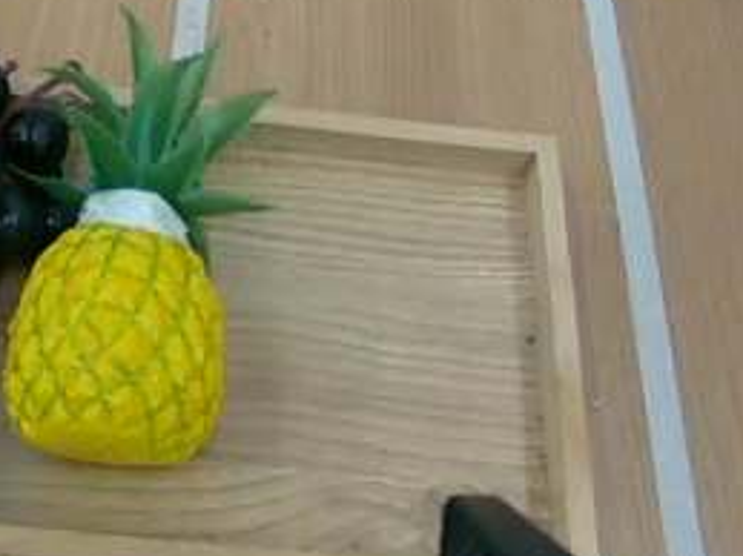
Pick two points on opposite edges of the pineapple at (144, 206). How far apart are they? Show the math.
Real size ≈ 11.5 cm
Edge pixels: (97, 464), (172, 61)
Size in pixels = √((172 − 97)² + (464 − 61)²) = 410 px
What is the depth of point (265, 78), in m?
0.414
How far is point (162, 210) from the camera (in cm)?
31.3
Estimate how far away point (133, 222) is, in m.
0.308
